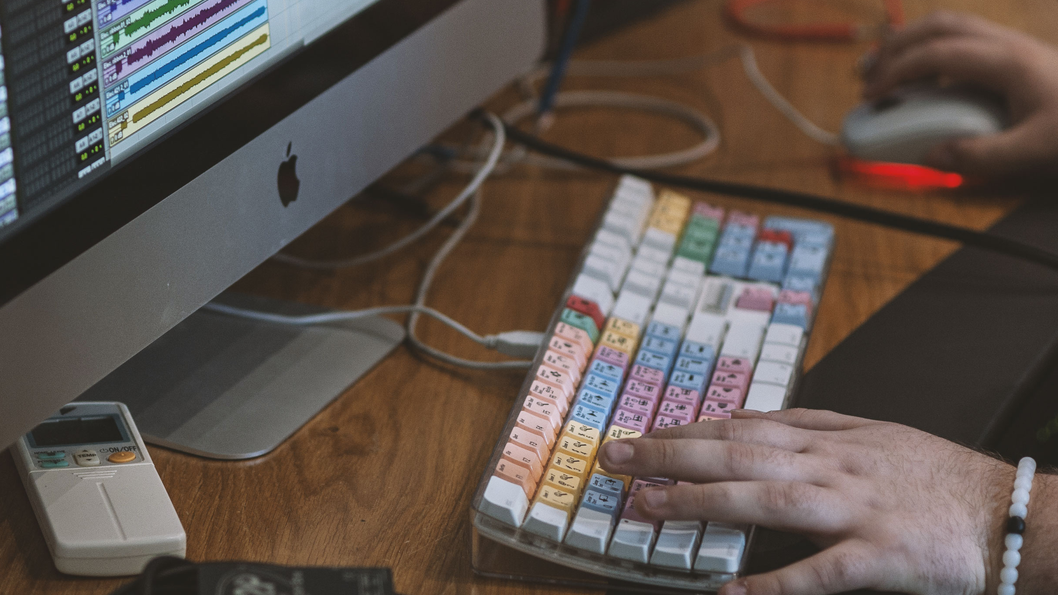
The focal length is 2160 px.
**Guess how far the beaded bracelet seen at 1014,540 is from the lens. (in millimeters) Number only.**
1041

**Distance of the monitor aluminum stand from the lens in millimeters? Number only.**
1167

**Which would the camera see as farther away: the white computer mouse or the white remote control?**
white computer mouse

**what depth is the black cable seen at 906,226 at
(in millimeters) Number only.**
1292

**Please tell me the depth of the point at 312,151 as seen from the camera. (in millimeters) Number only.**
1148

**If you stretched a string from the white computer mouse seen at 918,123 straight to the point at 312,151, how long would it be in millimeters? Number only.**
415

